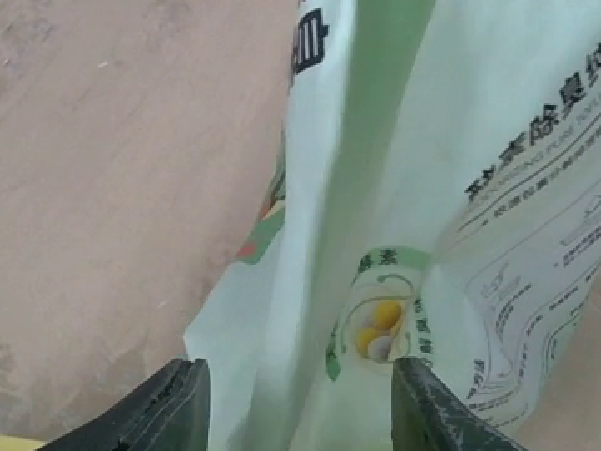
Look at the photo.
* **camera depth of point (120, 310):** 42.2 centimetres
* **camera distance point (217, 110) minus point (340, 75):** 34.2 centimetres
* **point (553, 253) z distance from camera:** 24.8 centimetres
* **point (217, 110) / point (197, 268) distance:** 11.9 centimetres
